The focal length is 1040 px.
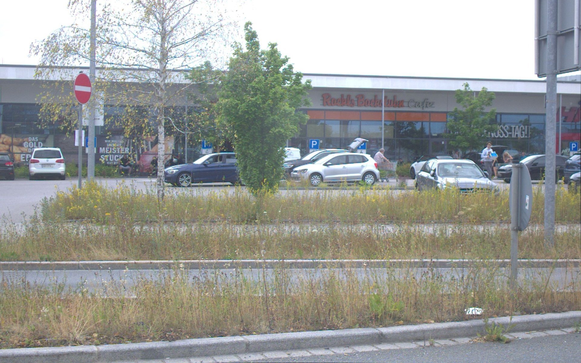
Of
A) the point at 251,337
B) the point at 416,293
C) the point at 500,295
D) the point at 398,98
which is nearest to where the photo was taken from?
the point at 251,337

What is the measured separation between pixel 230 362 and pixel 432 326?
1788 millimetres

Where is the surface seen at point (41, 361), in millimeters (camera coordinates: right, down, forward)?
(-1610, 1190, 6763)

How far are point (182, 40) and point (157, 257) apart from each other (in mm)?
7460

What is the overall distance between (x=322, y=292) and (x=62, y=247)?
693 cm

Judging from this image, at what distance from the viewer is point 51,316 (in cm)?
744

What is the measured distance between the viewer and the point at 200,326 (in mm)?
7454

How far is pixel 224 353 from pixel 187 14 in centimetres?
1636

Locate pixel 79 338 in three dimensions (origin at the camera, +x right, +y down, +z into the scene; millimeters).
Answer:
(-1486, 1134, 7359)

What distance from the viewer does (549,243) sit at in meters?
15.2

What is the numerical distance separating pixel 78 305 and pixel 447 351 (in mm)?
2997

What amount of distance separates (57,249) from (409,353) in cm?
770

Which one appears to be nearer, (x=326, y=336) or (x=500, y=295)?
(x=326, y=336)

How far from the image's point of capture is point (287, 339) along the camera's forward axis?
7.53 metres

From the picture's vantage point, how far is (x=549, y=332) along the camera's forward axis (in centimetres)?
835

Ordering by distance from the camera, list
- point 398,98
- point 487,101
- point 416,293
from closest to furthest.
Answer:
point 416,293, point 487,101, point 398,98

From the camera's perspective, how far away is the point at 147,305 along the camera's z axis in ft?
24.9

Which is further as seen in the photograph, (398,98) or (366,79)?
(398,98)

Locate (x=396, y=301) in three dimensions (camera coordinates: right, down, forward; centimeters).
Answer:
(85, 96, 813)

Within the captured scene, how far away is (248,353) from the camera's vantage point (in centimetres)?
723

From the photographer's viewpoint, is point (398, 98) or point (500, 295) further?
point (398, 98)

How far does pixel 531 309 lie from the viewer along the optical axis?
8701 millimetres

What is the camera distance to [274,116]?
26.6m
